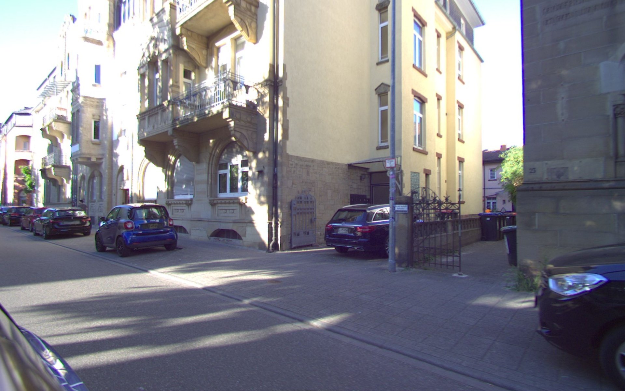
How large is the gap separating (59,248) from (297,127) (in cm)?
1046

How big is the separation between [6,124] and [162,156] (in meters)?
57.6

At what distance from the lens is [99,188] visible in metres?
21.7

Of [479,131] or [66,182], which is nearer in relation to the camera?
[479,131]

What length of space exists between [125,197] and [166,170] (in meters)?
7.12

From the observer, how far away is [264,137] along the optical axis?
10451mm

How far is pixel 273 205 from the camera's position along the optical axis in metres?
10.4

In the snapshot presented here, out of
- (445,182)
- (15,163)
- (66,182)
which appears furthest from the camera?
(15,163)

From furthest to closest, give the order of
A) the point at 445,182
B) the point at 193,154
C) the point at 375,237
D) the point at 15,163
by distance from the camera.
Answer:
1. the point at 15,163
2. the point at 445,182
3. the point at 193,154
4. the point at 375,237

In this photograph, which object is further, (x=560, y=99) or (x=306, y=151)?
(x=306, y=151)

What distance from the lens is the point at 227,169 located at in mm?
13656

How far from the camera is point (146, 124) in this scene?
539 inches

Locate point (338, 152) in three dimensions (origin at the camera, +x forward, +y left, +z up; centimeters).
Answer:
(1262, -121, 161)

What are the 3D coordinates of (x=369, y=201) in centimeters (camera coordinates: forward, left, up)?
(1464, -278, -31)

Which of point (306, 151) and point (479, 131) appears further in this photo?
point (479, 131)

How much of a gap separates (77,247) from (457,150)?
19.4m

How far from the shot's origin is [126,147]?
18916mm

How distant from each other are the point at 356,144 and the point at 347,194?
2.14m

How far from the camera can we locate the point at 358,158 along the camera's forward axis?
13.7 m

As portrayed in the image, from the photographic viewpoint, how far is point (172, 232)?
10.3 metres

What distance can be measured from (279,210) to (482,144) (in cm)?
1896

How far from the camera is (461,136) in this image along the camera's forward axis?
20014 millimetres

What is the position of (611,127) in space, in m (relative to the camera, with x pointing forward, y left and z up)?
(5.11, -4.78, 1.02)
